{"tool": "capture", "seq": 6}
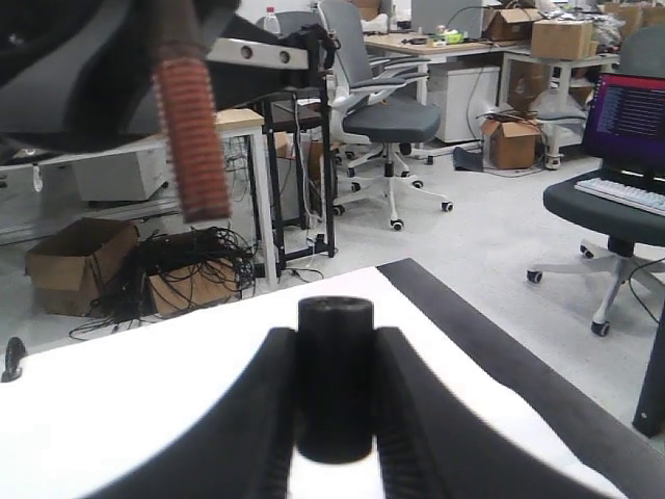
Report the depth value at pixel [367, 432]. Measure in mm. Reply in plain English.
In this image, the depth of pixel [367, 432] is roughly 109mm.
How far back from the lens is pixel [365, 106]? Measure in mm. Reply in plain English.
The distance from the camera to pixel [365, 106] is 2758mm.
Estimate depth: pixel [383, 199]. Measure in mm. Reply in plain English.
In this image, the depth of pixel [383, 199] is roughly 2957mm.
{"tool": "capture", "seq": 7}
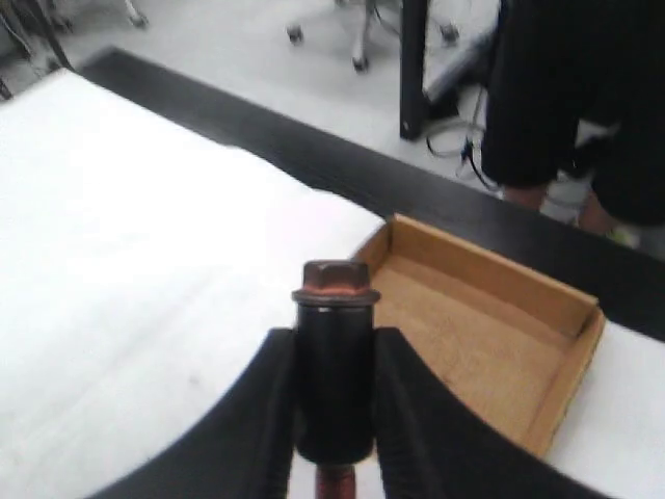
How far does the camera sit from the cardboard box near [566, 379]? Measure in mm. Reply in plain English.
Along the camera's viewing axis, the cardboard box near [566, 379] is 297mm out.
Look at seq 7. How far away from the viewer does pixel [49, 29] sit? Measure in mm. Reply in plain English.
From the lens, pixel [49, 29] is about 1937mm away.
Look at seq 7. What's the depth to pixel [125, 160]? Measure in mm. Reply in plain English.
The photo places pixel [125, 160] at a depth of 525mm.
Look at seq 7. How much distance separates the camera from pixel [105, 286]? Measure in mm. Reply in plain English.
Measured from the camera, pixel [105, 286] is 417mm away.
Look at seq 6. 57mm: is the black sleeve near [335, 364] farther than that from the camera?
Yes
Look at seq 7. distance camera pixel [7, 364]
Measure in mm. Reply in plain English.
Pixel [7, 364] is at a depth of 379mm.
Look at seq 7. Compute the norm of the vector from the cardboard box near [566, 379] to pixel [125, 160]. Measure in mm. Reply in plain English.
The cardboard box near [566, 379] and pixel [125, 160] are 447mm apart.
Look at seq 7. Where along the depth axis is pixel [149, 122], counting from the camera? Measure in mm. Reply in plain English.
The camera sees pixel [149, 122] at a depth of 569mm.
